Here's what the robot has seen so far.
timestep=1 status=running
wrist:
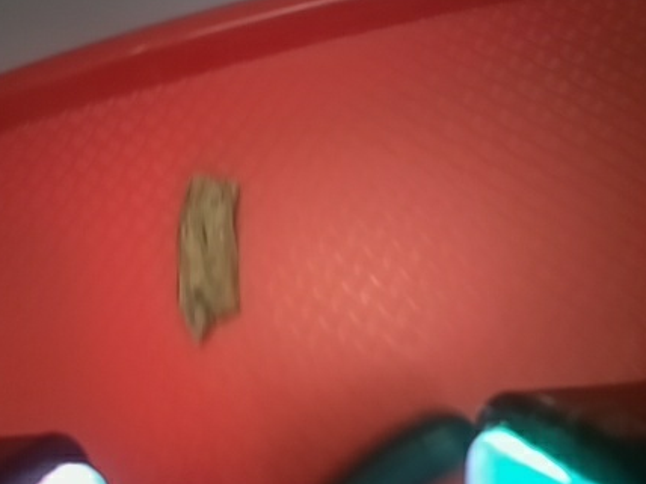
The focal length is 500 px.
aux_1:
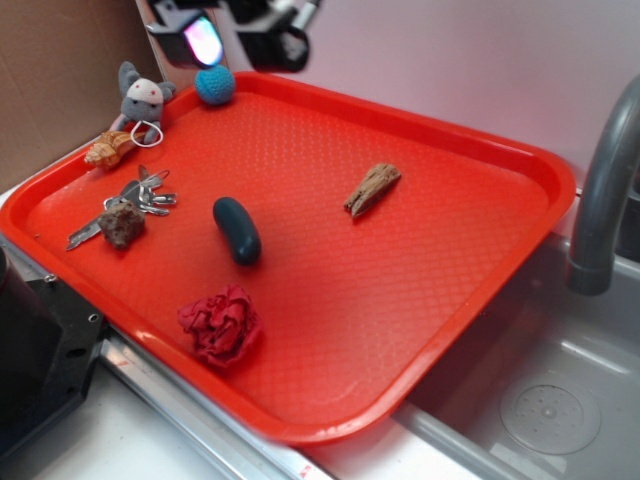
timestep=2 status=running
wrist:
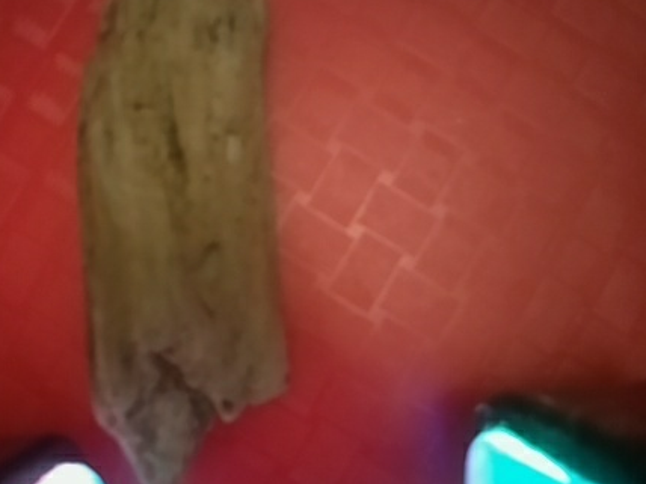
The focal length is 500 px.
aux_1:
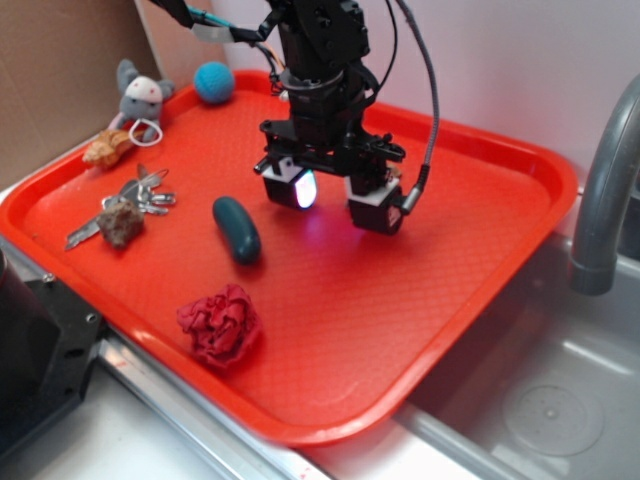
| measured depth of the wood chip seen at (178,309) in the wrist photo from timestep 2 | 5.4 cm |
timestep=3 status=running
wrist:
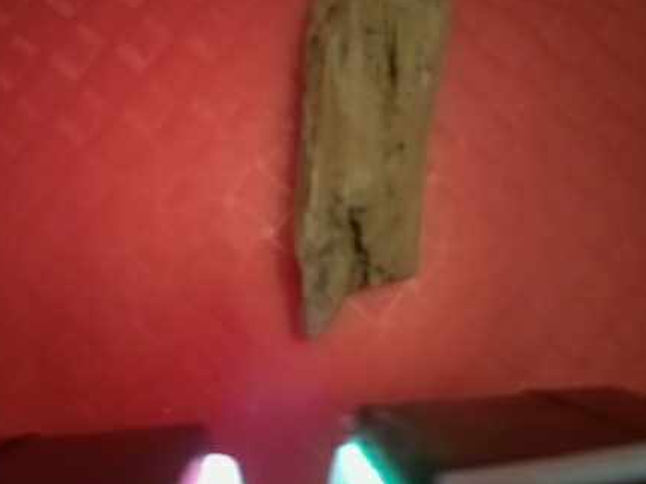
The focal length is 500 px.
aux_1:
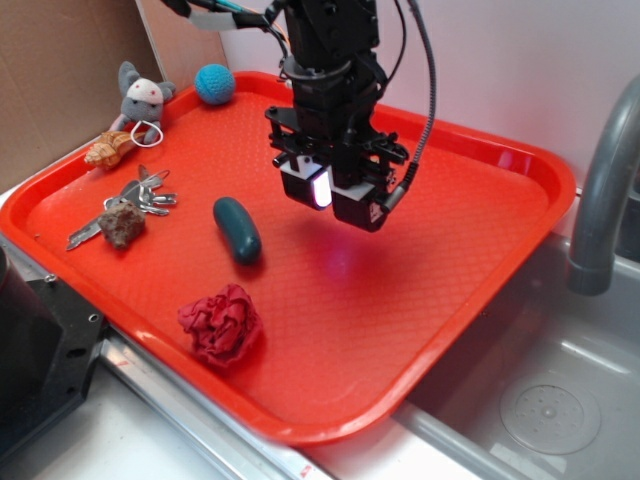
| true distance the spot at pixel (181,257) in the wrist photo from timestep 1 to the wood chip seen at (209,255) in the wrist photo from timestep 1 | 1.1 cm |
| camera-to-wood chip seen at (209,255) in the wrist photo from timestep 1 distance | 19.0 cm |
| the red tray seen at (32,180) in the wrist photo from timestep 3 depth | 8.0 cm |
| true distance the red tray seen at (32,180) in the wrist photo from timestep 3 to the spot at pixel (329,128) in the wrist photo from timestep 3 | 5.0 cm |
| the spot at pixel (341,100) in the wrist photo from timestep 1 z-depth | 21.5 cm |
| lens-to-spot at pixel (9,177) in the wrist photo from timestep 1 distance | 21.2 cm |
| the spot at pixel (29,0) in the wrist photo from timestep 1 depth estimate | 19.2 cm |
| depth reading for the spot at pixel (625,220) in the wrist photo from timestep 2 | 7.2 cm |
